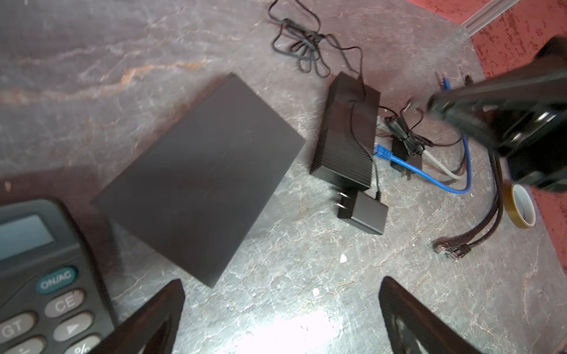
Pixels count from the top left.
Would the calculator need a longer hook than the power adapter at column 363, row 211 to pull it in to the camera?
no

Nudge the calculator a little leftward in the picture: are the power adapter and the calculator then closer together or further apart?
further apart

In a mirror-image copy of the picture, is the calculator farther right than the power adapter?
yes

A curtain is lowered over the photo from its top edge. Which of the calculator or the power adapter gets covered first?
the power adapter

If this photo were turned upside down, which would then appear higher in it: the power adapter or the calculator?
the calculator

